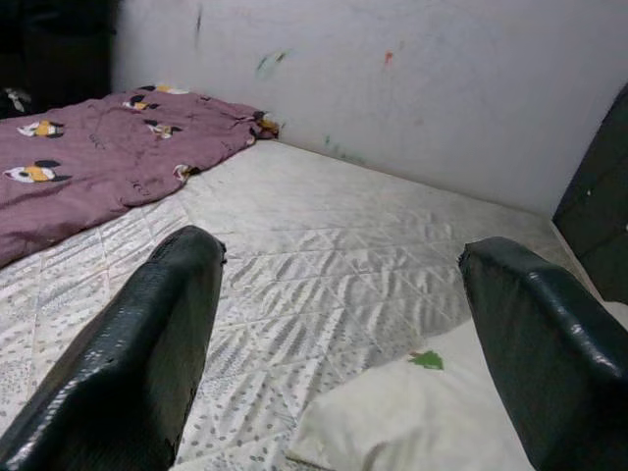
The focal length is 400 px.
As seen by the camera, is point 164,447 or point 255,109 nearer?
point 164,447

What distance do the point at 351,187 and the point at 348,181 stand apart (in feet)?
0.177

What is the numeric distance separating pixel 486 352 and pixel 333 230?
894 mm

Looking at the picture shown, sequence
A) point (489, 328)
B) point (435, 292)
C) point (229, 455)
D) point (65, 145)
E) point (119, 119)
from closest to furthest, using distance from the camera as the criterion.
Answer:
1. point (489, 328)
2. point (229, 455)
3. point (435, 292)
4. point (65, 145)
5. point (119, 119)

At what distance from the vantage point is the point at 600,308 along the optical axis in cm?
6.6

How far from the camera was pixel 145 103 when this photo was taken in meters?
1.447

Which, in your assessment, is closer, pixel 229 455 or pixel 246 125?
pixel 229 455

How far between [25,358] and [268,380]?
1.031ft

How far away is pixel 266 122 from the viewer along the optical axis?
1482 mm

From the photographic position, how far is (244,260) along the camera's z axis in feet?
2.626

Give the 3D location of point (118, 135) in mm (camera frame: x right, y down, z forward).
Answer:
(-578, -289, 1193)

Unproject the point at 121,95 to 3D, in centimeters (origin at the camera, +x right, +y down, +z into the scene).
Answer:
(-71.4, -51.3, 149.4)

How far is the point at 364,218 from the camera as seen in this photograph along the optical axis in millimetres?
1078

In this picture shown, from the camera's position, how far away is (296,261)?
0.833m

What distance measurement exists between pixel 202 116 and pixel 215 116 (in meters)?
0.046

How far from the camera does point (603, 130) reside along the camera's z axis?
1168 millimetres

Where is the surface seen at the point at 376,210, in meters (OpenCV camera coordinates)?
(0.181, -0.063, 1.139)

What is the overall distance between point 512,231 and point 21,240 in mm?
1203

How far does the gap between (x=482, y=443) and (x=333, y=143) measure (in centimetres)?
123.9

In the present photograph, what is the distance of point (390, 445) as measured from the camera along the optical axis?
388 millimetres

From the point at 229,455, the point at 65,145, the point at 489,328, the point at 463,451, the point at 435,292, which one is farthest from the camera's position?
the point at 65,145

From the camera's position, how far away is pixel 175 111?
4.702 feet

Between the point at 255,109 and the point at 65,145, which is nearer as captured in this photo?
the point at 65,145
